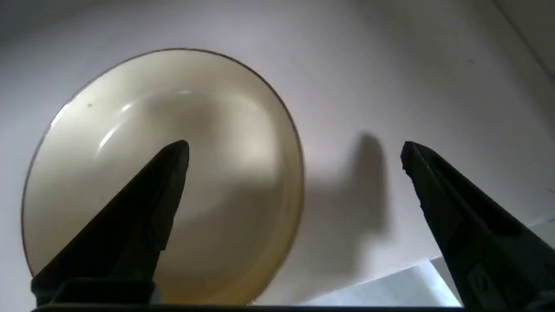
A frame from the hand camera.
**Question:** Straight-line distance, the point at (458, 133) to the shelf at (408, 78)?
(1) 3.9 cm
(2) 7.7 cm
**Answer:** 1

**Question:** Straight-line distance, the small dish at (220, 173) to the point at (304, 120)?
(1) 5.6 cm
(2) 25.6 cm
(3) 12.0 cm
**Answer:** 1

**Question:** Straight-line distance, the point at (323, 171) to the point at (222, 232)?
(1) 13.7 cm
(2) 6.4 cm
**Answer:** 2

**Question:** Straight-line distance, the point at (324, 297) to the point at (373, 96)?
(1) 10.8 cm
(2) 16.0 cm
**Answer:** 1

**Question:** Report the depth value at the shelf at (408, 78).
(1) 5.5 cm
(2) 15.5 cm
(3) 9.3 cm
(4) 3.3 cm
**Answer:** 2

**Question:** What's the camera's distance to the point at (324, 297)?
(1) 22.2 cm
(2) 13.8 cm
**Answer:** 2

